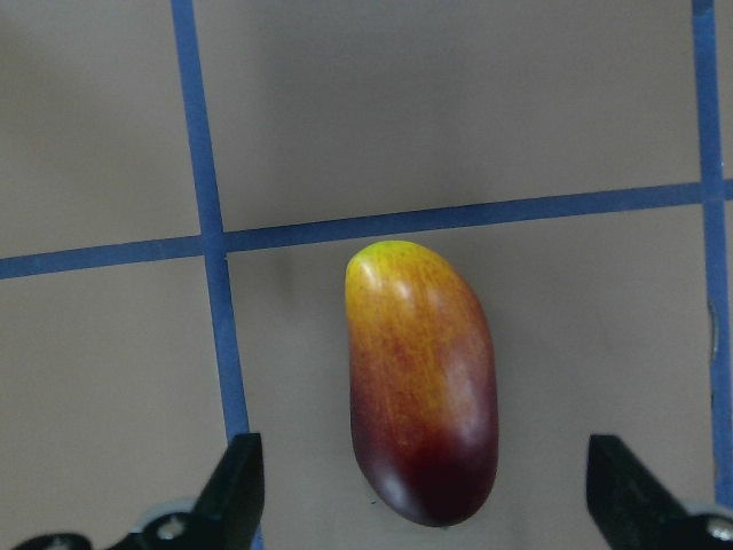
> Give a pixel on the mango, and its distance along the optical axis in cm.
[422, 384], 20.4 centimetres
